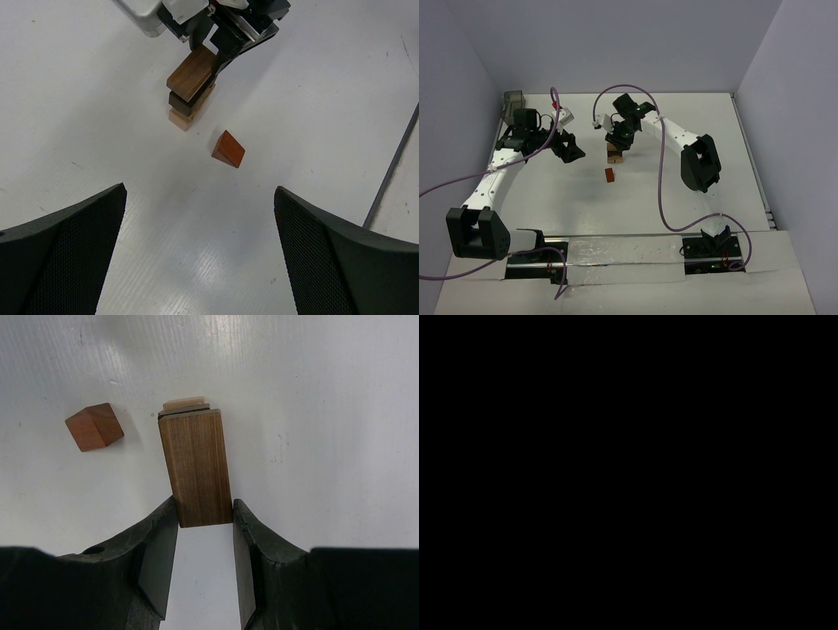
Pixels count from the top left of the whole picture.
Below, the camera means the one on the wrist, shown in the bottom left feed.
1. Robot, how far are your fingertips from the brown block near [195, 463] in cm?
3.1 cm
